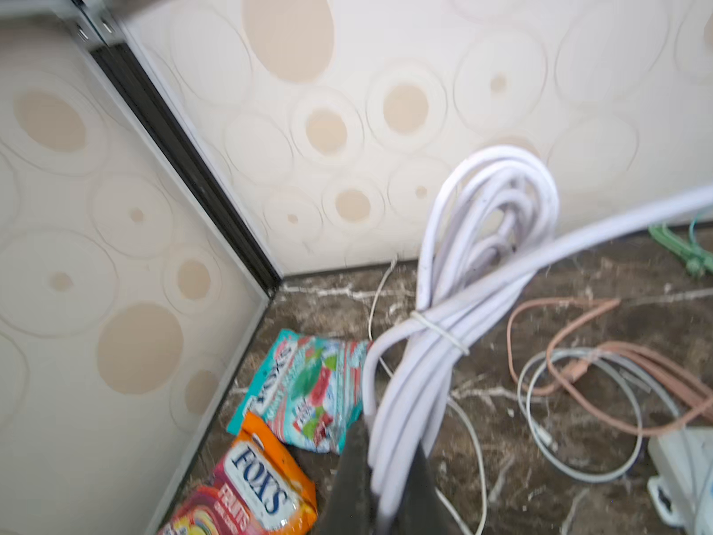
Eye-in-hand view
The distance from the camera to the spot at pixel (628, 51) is 29.4 cm.
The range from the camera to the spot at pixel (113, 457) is 35.8 cm.
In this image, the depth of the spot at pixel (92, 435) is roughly 34.4 cm.
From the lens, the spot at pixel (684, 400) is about 24.0 cm away.
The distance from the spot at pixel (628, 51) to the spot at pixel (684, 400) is 32.9 cm.
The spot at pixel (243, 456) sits 32.1 cm from the camera.
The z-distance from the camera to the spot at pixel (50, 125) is 34.5 cm.
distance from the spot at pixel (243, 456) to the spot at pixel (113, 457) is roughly 16.0 cm
